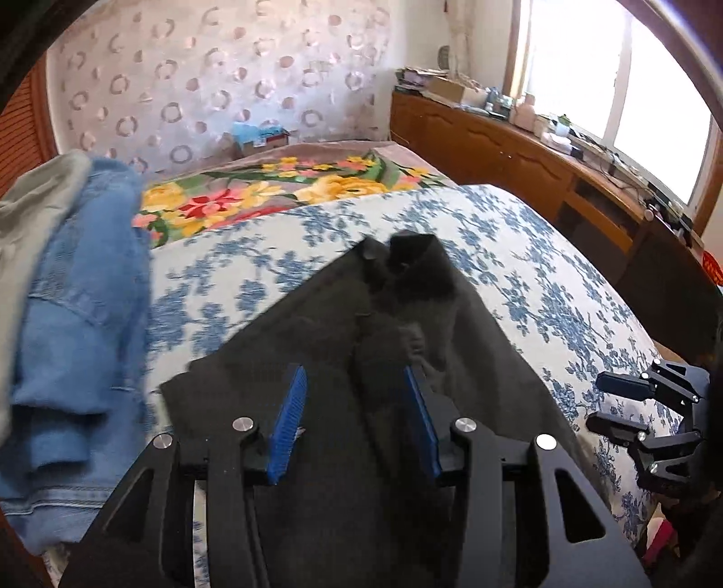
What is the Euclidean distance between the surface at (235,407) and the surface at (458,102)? 183.2 cm
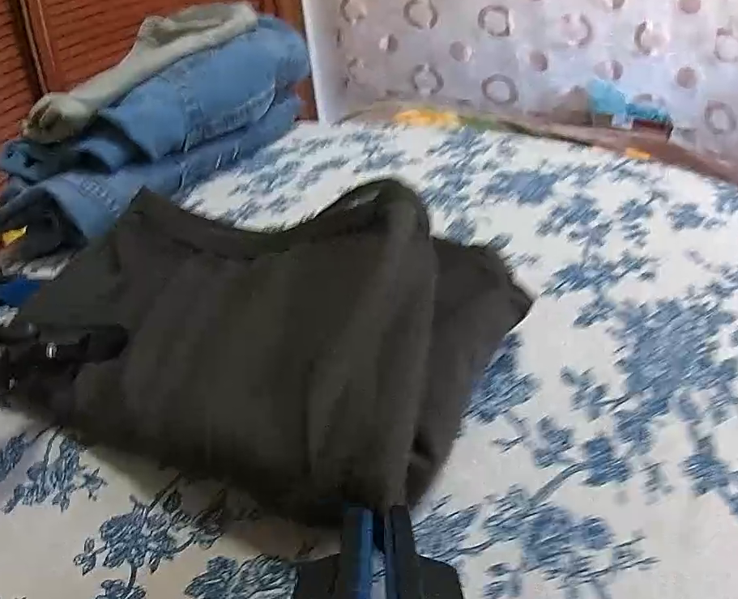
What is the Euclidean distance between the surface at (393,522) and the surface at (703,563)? 11.0 cm
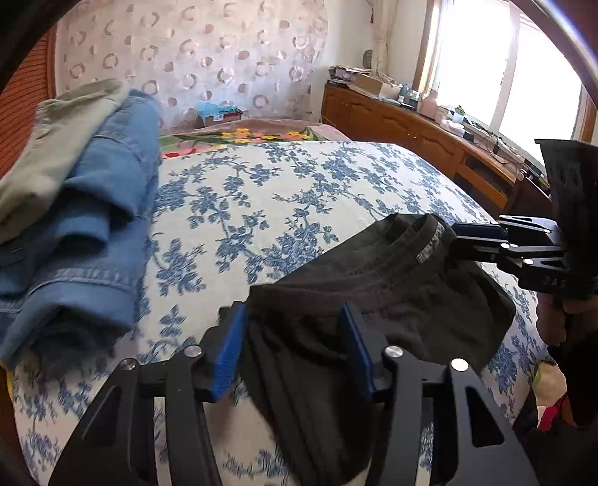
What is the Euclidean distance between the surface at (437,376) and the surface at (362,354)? 3.0 cm
